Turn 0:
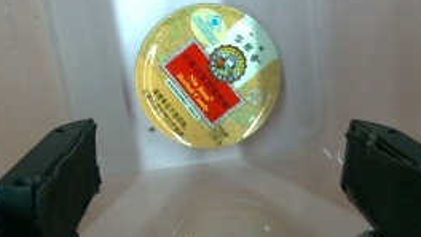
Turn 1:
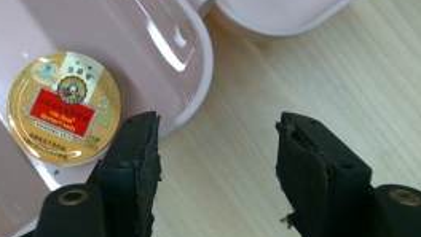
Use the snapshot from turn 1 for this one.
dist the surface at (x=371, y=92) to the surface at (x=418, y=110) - 0.04m
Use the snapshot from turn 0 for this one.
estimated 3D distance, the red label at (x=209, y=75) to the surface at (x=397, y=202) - 0.10m
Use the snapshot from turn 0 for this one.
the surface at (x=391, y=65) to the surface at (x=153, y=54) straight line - 0.13m
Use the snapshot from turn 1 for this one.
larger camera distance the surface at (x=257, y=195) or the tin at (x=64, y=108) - The surface at (x=257, y=195)
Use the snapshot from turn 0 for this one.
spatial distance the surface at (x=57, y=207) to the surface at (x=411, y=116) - 0.20m
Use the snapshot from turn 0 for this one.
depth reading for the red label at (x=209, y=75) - 0.16m
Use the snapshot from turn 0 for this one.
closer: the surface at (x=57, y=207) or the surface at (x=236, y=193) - The surface at (x=57, y=207)
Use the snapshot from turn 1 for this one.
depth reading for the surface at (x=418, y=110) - 0.25m
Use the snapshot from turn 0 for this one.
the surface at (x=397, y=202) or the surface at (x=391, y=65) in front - The surface at (x=397, y=202)
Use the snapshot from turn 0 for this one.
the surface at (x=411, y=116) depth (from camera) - 0.20m
